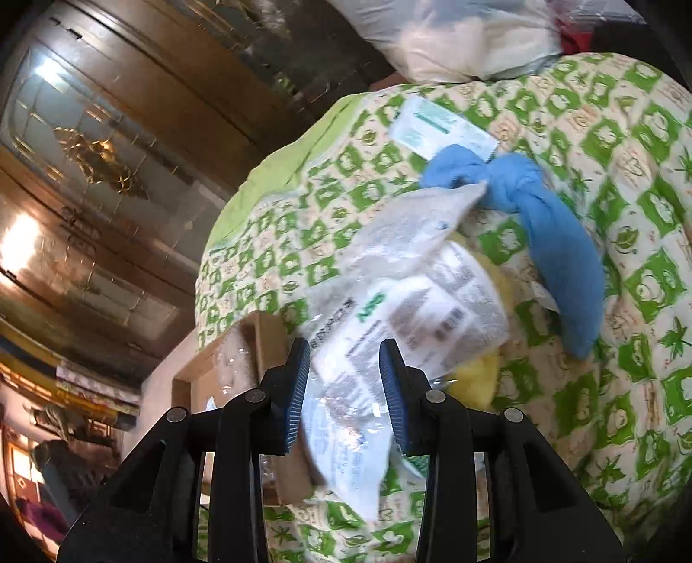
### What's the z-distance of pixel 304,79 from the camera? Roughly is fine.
Approximately 27 inches.

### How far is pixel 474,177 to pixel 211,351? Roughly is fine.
Approximately 15 inches.

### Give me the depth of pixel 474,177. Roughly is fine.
Approximately 8 inches.

